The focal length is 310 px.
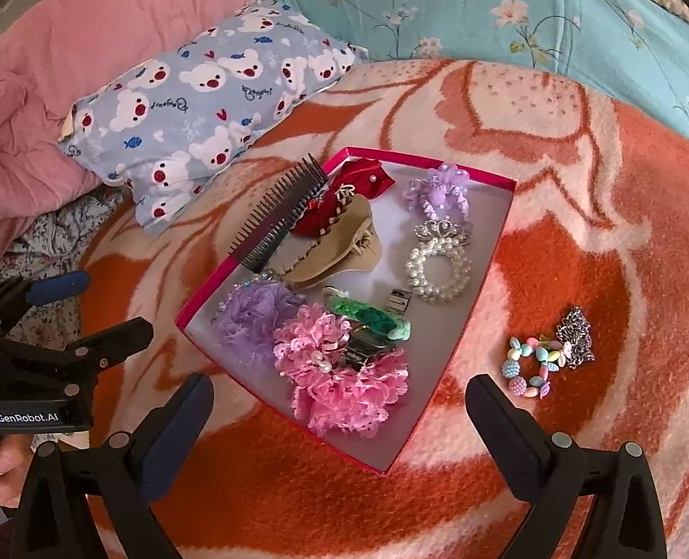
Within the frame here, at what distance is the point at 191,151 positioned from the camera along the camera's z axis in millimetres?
387

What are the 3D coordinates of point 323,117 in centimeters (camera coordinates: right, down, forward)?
(-3.5, -28.0, 47.3)

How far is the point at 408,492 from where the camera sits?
5.91 inches

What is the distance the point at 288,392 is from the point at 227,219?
0.247m

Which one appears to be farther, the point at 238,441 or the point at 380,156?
the point at 380,156

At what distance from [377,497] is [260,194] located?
1.170ft

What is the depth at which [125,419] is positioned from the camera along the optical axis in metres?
0.193

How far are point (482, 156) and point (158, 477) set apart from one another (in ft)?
1.326

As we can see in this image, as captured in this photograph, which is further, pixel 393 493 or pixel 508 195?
pixel 508 195

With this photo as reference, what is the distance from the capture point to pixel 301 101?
52.0 cm

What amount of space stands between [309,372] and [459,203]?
0.203m

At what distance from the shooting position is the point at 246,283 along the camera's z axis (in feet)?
0.783

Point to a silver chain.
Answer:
[576, 337]

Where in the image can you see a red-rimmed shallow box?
[445, 357]

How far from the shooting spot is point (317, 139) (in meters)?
0.436

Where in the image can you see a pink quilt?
(34, 77)

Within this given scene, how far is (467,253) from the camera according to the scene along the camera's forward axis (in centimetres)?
24.1

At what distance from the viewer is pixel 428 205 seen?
269 millimetres

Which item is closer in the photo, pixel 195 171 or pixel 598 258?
pixel 598 258

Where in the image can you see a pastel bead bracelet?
[532,366]

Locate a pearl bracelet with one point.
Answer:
(440, 270)

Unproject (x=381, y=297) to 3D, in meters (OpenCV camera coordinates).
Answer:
(0.030, 0.015, 0.242)
